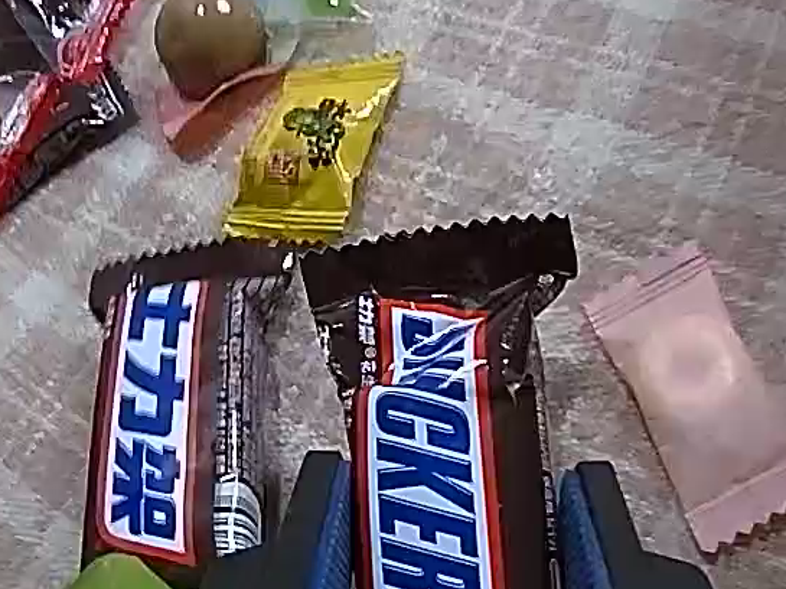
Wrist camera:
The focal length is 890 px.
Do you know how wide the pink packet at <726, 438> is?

1.9 centimeters

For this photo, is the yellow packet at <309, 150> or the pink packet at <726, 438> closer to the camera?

the pink packet

